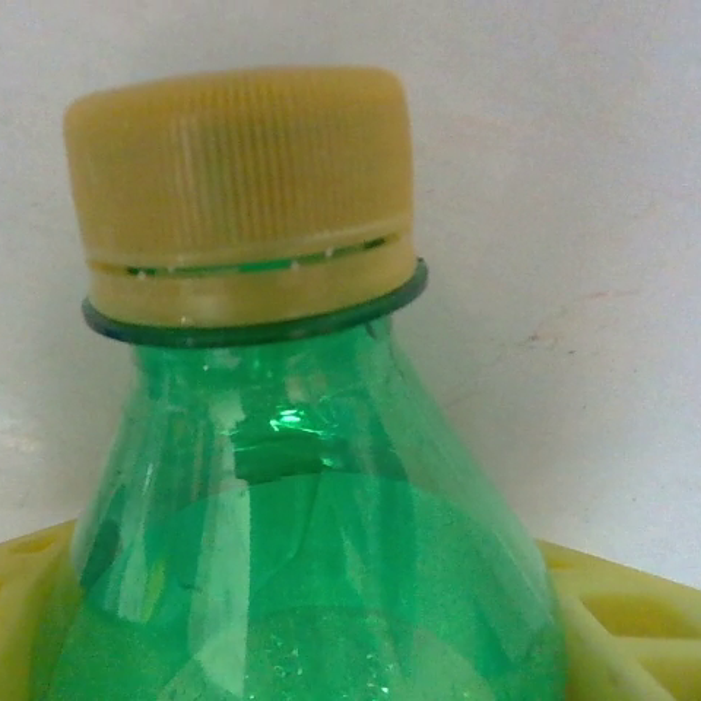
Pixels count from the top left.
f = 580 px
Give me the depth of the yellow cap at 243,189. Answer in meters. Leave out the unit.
0.072

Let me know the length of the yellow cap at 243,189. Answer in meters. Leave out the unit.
0.048

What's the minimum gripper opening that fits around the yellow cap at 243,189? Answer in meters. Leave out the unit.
0.033

